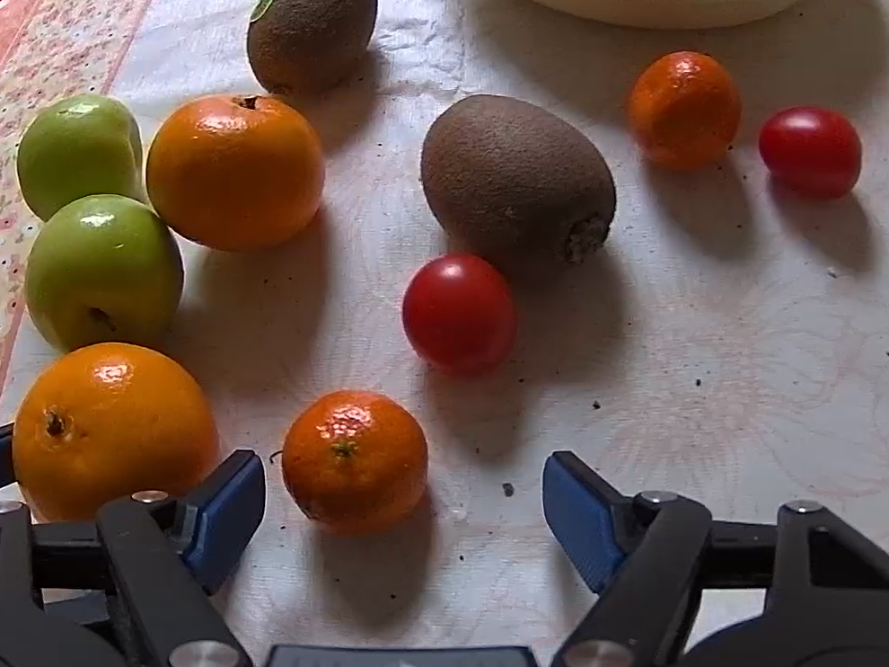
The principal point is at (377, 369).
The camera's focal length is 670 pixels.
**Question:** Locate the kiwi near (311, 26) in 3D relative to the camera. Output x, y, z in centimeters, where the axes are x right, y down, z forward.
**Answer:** -3.1, -10.2, 23.0

